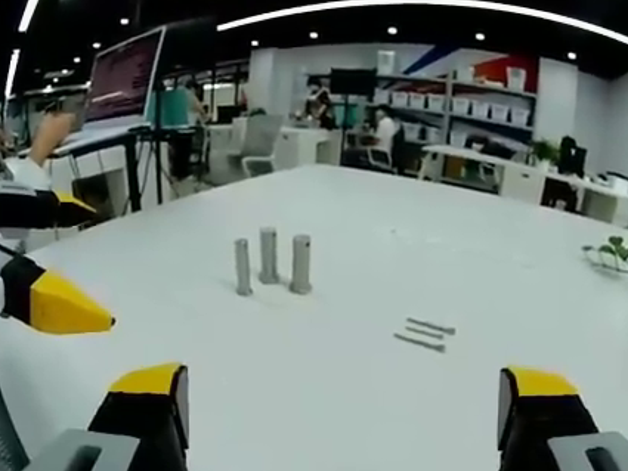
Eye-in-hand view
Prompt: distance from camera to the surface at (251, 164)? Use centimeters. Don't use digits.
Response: Two hundred forty centimetres

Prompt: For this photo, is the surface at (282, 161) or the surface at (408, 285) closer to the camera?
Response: The surface at (408, 285)

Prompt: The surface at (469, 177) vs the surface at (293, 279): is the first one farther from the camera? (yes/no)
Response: Yes

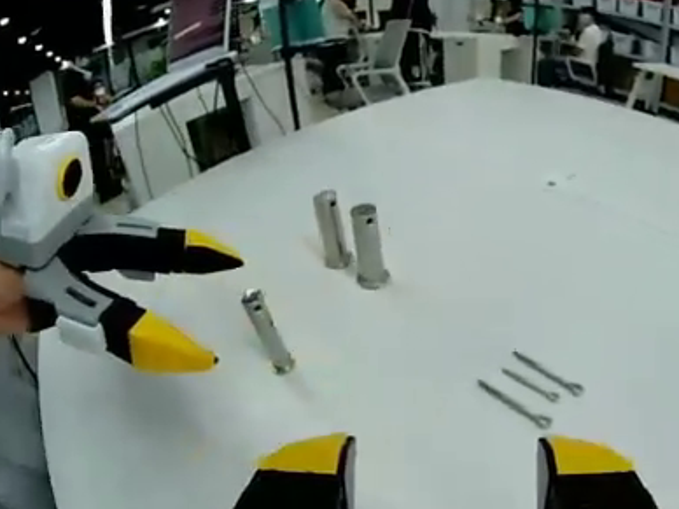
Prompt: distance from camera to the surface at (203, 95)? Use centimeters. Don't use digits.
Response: One hundred seventy-seven centimetres

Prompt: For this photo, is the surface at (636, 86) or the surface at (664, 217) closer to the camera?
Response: The surface at (664, 217)

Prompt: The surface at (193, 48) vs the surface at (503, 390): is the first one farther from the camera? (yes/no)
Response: Yes

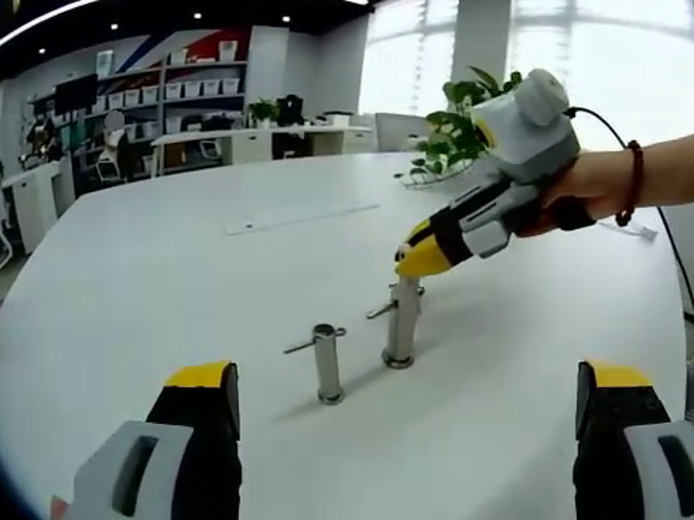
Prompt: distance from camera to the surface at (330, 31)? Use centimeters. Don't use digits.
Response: Four hundred sixty-seven centimetres

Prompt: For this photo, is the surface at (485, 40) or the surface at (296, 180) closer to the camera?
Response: The surface at (296, 180)

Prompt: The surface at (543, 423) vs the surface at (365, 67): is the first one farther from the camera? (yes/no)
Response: No

